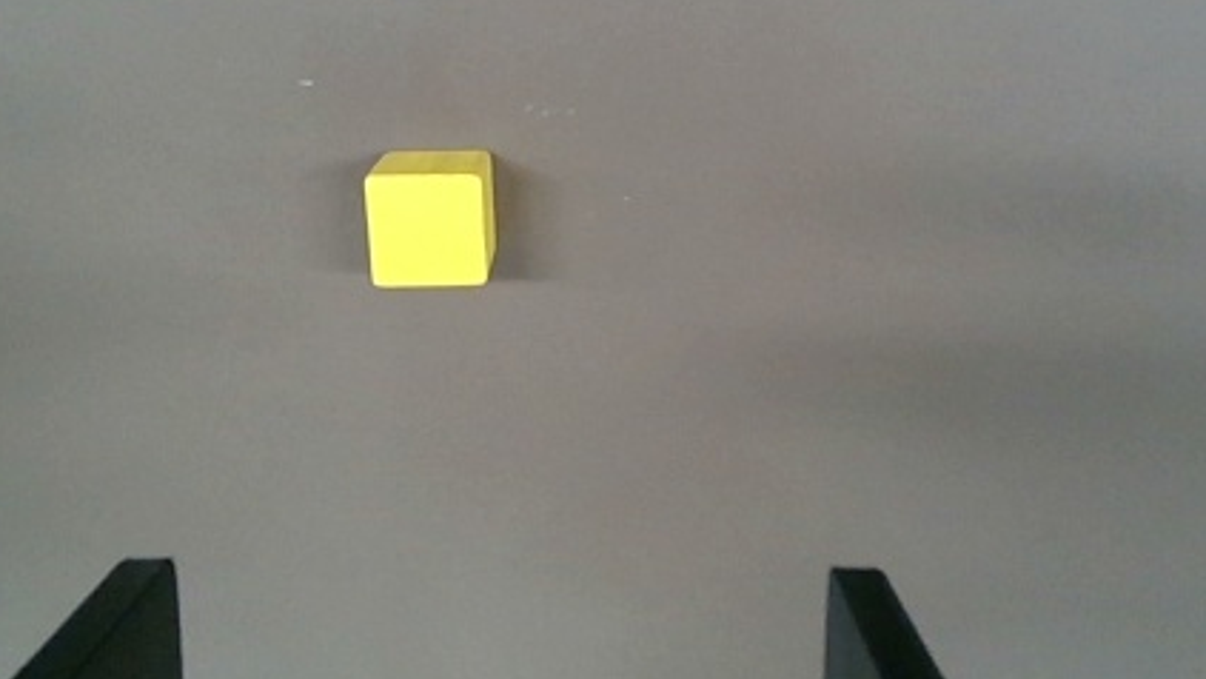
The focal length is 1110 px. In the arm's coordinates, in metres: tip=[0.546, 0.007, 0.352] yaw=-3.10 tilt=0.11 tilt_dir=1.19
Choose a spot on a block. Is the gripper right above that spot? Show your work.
Block: pixel (429, 221)
Where the gripper would land: (588, 156)
Offset right in the picture ≈ -0.065 m
Offset up in the picture ≈ -0.016 m
Picture right, in the arm's axes = (cos(yaw), sin(yaw)) = (cos(-3.10), sin(-3.10)) = (-0.999, -0.042)
Picture up, in the arm's axes = (-sin(yaw), cos(yaw)) = (0.042, -0.999)
Move = offset right * picture right + offset up * picture up = -0.065 * (-0.999, -0.042) + (-0.016) * (0.042, -0.999) = (0.064, 0.019) m
New position = tip + move = (0.546, 0.007) + (0.064, 0.019) = (0.610, 0.026) m
Length of the move = sqrt(0.064^2 + 0.019^2) = 0.067 m
Lined up (within 0.02 m)? 0.067 >= 0.02, so no
